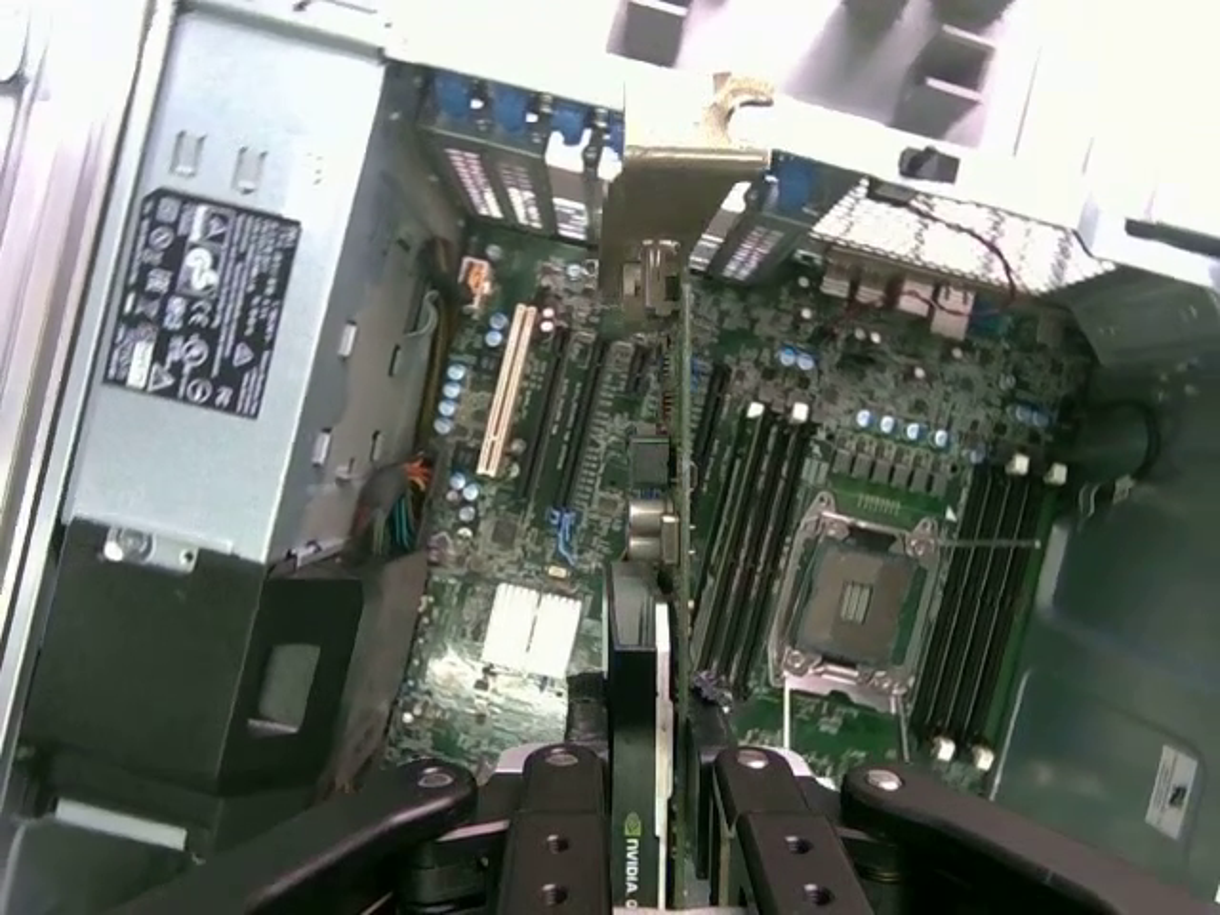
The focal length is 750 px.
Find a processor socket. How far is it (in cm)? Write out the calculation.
Position in the image: (858, 586)
Edge pixels: (833, 691), (873, 522)
Size in the image = √((873 - 833)² + (691 - 522)²) = 174 px
True size ≈ 8.7 cm
Distance from the camera = focal length · true size / size in the image = 750 · 8.7 / 174 = 37.5 cm
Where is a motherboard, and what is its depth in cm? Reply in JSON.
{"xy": [879, 477], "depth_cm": 38.0}
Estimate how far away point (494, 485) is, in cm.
37.7
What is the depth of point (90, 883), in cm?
24.7
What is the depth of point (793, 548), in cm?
38.0
